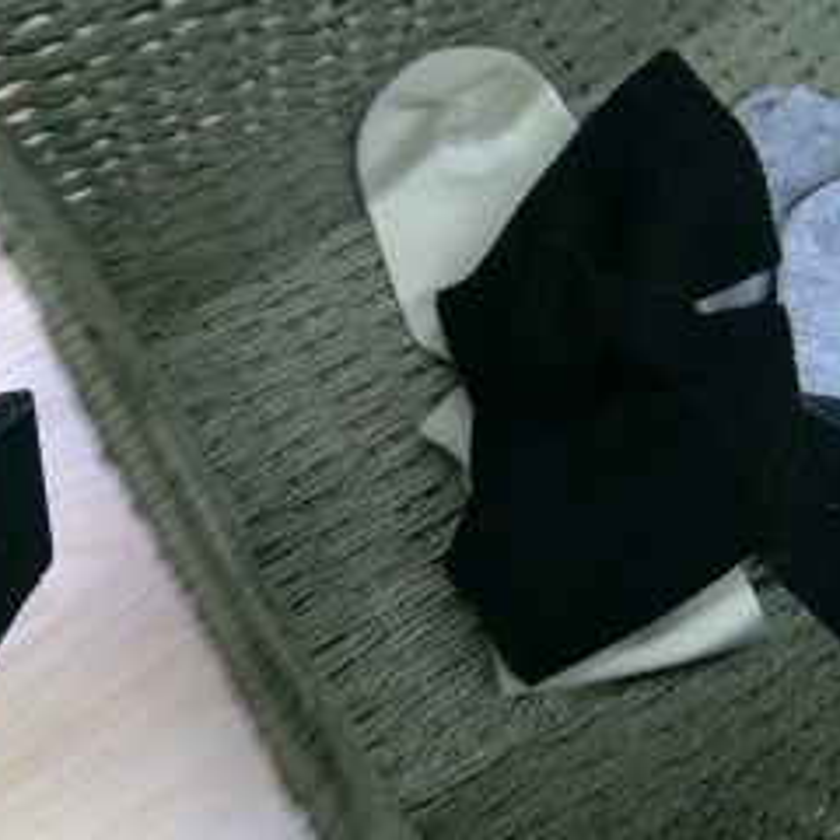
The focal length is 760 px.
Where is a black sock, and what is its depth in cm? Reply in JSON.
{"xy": [642, 516], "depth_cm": 19.4}
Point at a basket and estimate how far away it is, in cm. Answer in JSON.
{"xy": [148, 120], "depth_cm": 22.3}
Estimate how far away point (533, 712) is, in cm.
22.4
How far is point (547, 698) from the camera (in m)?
0.224
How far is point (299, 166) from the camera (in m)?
0.259
